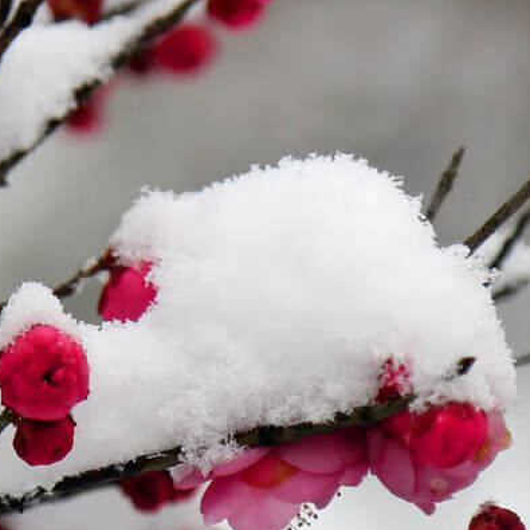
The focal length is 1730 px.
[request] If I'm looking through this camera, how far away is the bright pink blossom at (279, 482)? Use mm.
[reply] 242 millimetres
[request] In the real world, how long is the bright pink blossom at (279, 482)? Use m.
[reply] 0.025 metres
